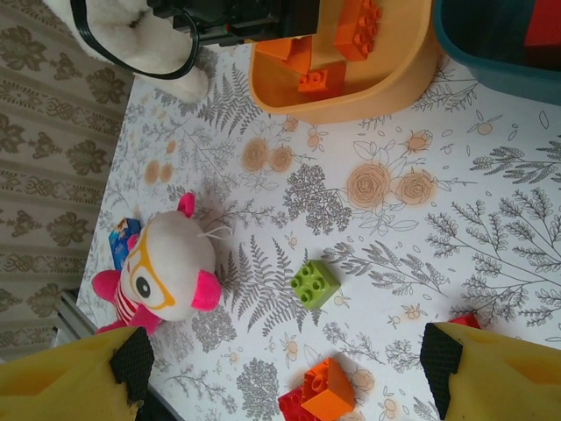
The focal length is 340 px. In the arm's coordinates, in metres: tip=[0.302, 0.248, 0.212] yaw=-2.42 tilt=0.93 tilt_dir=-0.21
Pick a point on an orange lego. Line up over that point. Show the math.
Orange lego: pixel (324, 399)
Going straight down, the gripper lands at: (456, 312)
Offset right in the image ≈ -0.097 m
Offset up in the image ≈ -0.064 m
Image right, in the arm's axes = (cos(yaw), sin(yaw)) = (cos(-2.42), sin(-2.42)) = (-0.751, -0.661)
Image up, in the arm's axes = (-sin(yaw), cos(yaw)) = (0.661, -0.751)
Move = offset right × image right + offset up × image up = -0.097 × (-0.751, -0.661) + (-0.064) × (0.661, -0.751) = (0.031, 0.112) m
Goal = tip + move = (0.302, 0.248) + (0.031, 0.112) = (0.333, 0.360) m
Distance to move = √(0.031² + 0.112²) = 0.116 m
Lined up before the move (within 0.02 m)? 0.116 ≥ 0.02, so no
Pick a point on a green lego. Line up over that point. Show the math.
Green lego: pixel (314, 283)
Going straight down, the gripper lands at: (456, 312)
Offset right in the image ≈ -0.105 m
Offset up in the image ≈ 0.026 m
Image right, in the arm's axes = (cos(yaw), sin(yaw)) = (cos(-2.42), sin(-2.42)) = (-0.751, -0.661)
Image up, in the arm's axes = (-sin(yaw), cos(yaw)) = (0.661, -0.751)
Move = offset right × image right + offset up × image up = -0.105 × (-0.751, -0.661) + 0.026 × (0.661, -0.751) = (0.096, 0.050) m
Goal = tip + move = (0.302, 0.248) + (0.096, 0.050) = (0.398, 0.298) m
Distance to move = √(0.096² + 0.050²) = 0.108 m
Lined up before the move (within 0.02 m)? 0.108 ≥ 0.02, so no
